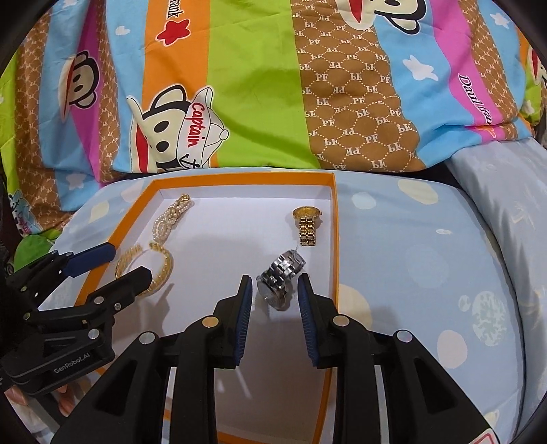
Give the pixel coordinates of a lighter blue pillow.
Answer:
[506,191]

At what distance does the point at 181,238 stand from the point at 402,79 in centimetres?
37.7

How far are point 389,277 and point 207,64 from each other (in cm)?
38.5

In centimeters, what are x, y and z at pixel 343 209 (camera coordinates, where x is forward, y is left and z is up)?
(19.1, -6.4, 1.9)

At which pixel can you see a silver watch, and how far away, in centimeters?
(280, 277), 13.0 centimeters

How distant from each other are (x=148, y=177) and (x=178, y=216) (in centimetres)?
13.5

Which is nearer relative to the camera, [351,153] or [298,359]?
[298,359]

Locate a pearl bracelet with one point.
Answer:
(171,219)

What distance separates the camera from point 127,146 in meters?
0.333

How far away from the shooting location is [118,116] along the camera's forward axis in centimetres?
32.4

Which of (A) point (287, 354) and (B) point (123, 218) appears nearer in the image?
(A) point (287, 354)

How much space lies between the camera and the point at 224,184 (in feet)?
0.697

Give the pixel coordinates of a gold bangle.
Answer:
(161, 266)

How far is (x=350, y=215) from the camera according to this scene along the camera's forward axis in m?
0.185

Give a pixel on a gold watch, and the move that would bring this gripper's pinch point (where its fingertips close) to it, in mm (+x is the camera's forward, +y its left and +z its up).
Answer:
(307, 225), offset (38, -25, 40)

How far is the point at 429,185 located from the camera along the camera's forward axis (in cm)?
20.2

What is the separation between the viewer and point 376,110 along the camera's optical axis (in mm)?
226

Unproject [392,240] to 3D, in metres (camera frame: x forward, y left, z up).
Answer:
(0.159, -0.099, -0.009)

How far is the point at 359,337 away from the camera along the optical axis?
2.61 inches

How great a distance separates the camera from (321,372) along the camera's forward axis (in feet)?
0.344

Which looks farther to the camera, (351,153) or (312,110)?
(312,110)

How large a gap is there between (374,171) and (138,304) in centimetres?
29.2

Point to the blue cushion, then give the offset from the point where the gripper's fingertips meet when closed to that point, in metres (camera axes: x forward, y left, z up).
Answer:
[427,273], offset (0.003, -0.119, 0.002)
